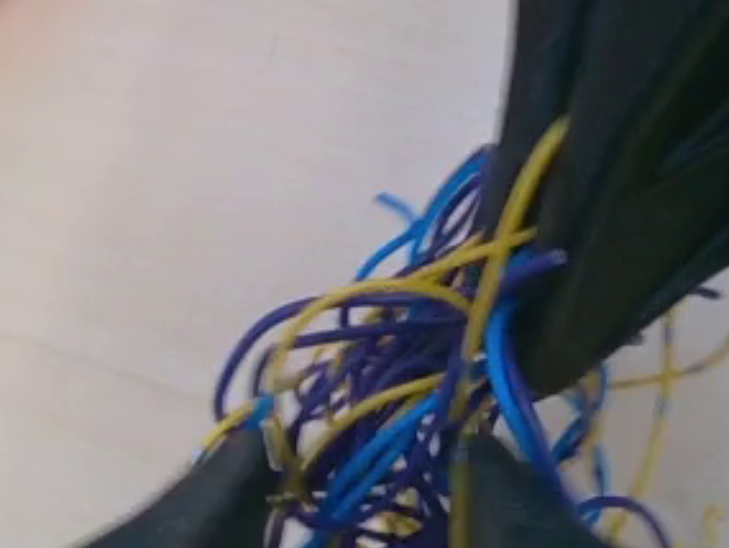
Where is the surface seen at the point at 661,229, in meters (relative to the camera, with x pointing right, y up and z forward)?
(0.037, 0.006, 0.124)

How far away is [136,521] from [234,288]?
0.19 m

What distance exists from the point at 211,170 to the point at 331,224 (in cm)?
4.3

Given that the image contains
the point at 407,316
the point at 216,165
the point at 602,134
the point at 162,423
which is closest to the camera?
the point at 602,134

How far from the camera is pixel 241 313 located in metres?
0.29

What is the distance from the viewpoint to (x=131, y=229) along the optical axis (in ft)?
1.02

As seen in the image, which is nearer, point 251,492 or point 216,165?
point 251,492

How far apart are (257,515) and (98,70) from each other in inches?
9.33

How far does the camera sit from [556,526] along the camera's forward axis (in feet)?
0.33

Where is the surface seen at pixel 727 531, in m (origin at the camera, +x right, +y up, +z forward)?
(0.093, -0.066, 0.249)

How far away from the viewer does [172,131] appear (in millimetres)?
318

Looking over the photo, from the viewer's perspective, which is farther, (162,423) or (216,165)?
(216,165)

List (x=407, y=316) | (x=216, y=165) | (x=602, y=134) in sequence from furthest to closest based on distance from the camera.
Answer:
(x=216, y=165)
(x=407, y=316)
(x=602, y=134)

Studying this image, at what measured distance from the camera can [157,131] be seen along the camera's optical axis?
0.32m

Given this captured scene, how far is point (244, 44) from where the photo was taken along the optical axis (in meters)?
0.32

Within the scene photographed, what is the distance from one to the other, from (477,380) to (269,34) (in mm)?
214

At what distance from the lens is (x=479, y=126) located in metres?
0.30

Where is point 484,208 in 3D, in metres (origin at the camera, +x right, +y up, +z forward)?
(0.016, 0.008, 0.133)

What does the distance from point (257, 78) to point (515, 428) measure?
21.3 cm

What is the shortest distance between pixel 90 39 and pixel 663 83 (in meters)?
0.27

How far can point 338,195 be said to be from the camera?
0.983 feet

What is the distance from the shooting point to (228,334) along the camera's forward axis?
294mm
